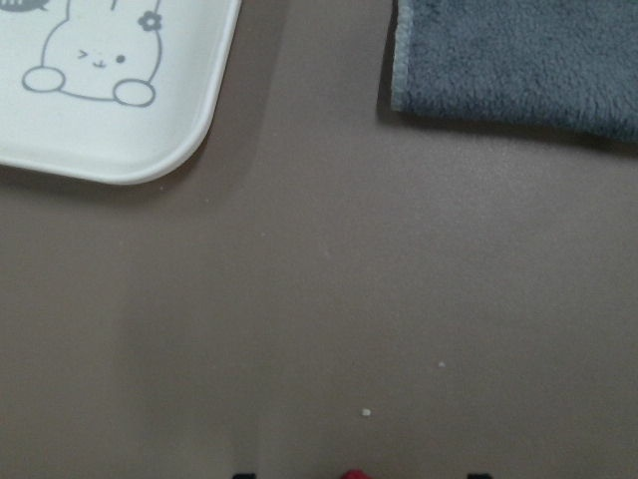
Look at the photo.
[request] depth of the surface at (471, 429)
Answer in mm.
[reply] 160
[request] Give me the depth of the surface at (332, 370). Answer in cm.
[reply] 16.7
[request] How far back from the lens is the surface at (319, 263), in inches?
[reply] 6.9
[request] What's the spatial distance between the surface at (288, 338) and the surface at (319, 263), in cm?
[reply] 3.0
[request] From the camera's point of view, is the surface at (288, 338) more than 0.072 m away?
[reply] yep
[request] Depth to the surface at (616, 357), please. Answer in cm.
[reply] 16.2
